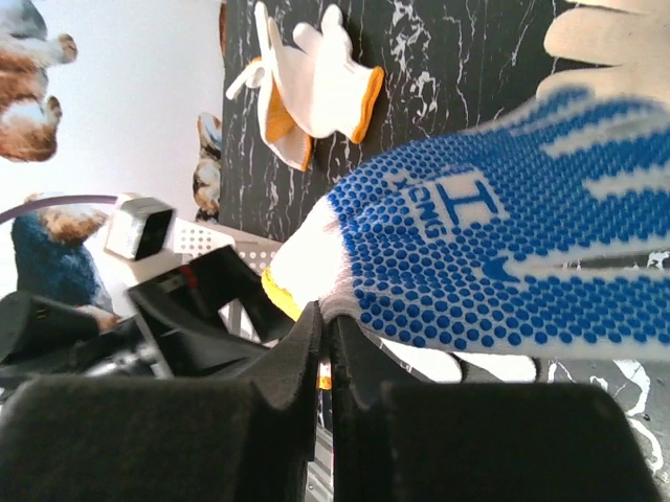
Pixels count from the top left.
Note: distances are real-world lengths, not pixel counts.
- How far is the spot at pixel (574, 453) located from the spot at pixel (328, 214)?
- ~5.7 in
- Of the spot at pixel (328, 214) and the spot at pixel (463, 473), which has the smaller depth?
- Looks like the spot at pixel (463, 473).
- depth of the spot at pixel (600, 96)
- Somewhere near 9.8 in.
